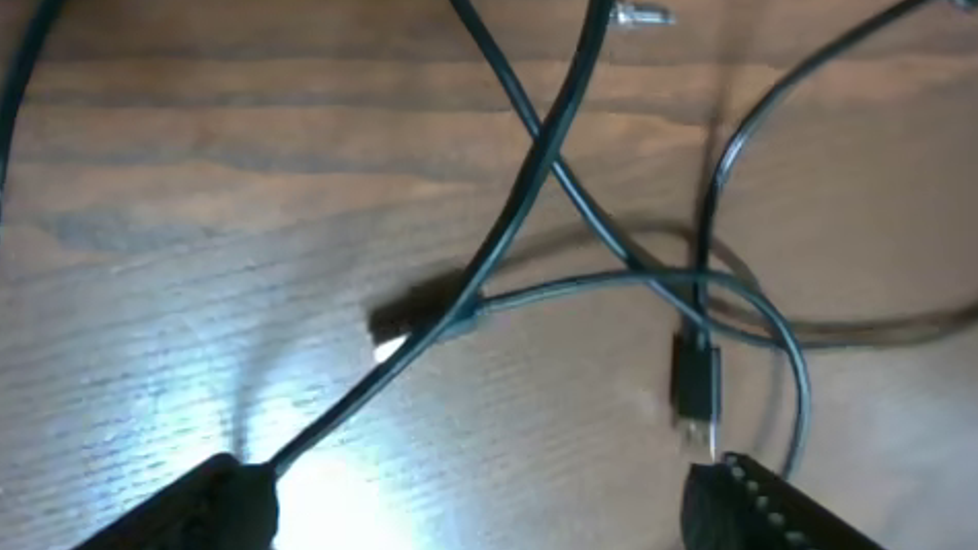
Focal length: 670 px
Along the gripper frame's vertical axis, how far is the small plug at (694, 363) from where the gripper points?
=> 67 millimeters down
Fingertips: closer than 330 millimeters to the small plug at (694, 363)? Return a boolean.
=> true
